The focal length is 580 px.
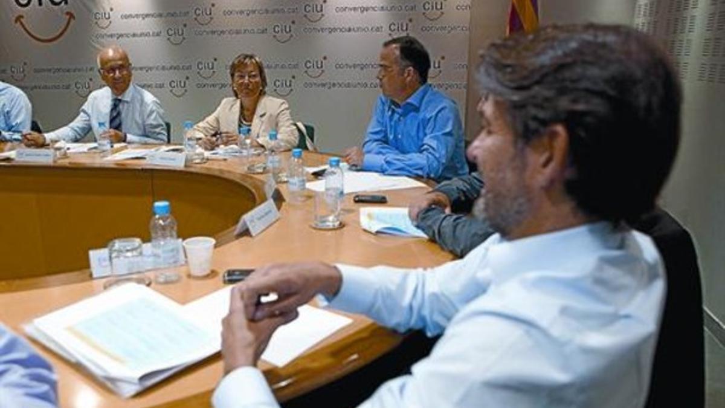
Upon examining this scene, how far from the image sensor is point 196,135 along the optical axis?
145 inches

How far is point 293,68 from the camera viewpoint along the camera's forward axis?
5.04 m

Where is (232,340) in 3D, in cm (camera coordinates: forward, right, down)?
(98, -22, 23)

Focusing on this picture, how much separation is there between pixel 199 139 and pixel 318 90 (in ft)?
5.59

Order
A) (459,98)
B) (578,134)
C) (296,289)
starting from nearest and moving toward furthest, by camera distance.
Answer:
(578,134) → (296,289) → (459,98)

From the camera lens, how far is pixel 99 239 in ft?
10.5

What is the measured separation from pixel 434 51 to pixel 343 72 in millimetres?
797

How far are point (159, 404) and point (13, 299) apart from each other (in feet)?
2.03

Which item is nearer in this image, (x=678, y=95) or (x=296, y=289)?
(x=678, y=95)

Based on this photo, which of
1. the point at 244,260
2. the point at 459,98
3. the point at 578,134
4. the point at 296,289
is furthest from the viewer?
the point at 459,98

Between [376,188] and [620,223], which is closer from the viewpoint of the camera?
[620,223]

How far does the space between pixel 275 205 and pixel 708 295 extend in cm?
231

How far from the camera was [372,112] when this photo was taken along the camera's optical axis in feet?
16.3

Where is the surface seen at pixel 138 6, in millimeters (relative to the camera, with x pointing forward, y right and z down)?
(5176, -2010, -1769)

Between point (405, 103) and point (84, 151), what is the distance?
1.93 meters

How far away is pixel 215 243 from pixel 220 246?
0.10ft

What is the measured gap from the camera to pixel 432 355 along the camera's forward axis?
2.48ft

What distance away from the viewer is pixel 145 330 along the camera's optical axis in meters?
1.15

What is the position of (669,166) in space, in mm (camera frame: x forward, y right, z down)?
(726, 387, -47)

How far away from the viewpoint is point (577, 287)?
2.31ft

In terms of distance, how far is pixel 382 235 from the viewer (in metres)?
1.82

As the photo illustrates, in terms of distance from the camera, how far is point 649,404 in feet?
4.06

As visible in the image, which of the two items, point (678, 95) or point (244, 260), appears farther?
point (244, 260)
